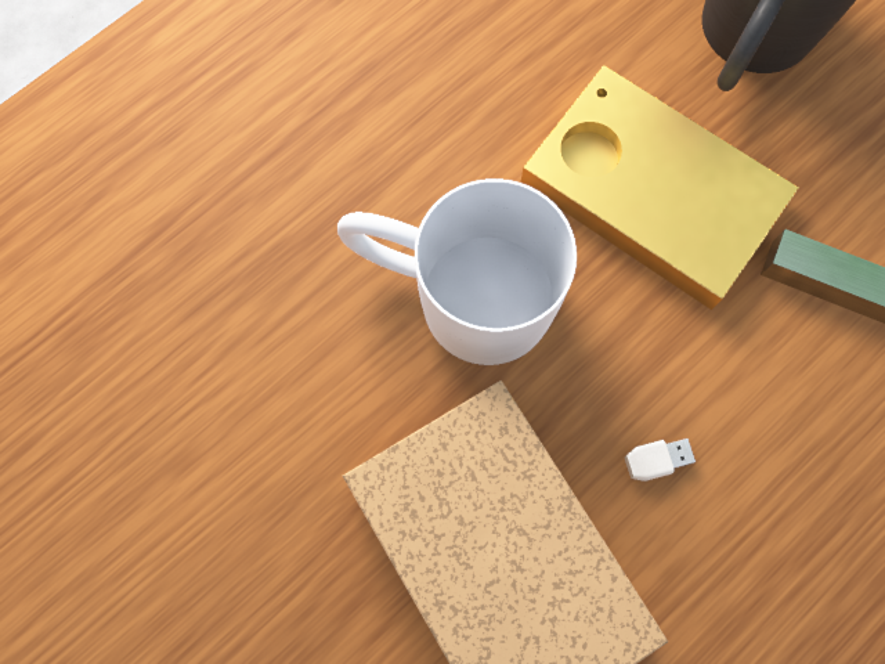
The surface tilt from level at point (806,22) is 86°.
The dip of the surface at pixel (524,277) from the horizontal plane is 0°.
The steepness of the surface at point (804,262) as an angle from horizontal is 0°.
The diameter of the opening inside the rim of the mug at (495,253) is 6.8 cm.
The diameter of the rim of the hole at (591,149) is 3.2 cm.
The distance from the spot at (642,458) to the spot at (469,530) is 9.8 cm.
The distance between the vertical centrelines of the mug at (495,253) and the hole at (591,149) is 9.4 cm.
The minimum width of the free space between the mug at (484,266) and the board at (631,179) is 3.1 cm.
